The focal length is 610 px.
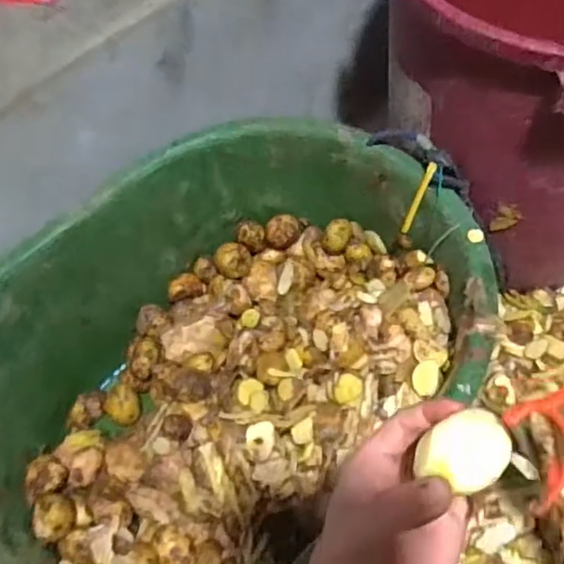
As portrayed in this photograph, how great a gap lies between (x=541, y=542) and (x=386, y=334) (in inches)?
11.77

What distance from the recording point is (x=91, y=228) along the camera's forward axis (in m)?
0.822

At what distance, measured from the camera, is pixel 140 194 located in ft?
2.770

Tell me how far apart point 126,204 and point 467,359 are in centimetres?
49.1

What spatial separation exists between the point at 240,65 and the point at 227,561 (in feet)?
2.167

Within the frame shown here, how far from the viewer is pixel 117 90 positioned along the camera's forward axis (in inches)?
30.13

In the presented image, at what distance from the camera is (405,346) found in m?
0.745

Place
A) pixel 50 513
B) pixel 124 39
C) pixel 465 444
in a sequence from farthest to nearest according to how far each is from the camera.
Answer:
pixel 50 513, pixel 124 39, pixel 465 444

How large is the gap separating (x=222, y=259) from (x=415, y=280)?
306mm

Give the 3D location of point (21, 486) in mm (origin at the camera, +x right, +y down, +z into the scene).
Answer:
(-347, 272, 856)

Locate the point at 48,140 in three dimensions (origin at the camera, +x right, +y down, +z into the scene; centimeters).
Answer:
(-26.8, -16.4, 71.8)

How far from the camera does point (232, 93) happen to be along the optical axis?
89.8cm

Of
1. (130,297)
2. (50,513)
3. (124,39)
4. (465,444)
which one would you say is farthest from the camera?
(130,297)

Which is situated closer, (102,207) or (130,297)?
(102,207)

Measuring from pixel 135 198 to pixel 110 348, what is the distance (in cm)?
24.2

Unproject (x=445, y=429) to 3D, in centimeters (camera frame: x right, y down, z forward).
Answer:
(8.5, 7.5, 31.0)

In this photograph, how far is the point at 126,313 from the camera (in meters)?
0.934

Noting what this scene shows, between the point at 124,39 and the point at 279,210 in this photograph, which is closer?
the point at 124,39

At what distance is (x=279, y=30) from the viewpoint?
2.910 feet

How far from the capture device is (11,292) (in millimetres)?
773

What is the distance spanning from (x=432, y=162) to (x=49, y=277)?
1.674ft

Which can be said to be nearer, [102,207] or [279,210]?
[102,207]

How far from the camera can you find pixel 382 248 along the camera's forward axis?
3.003ft
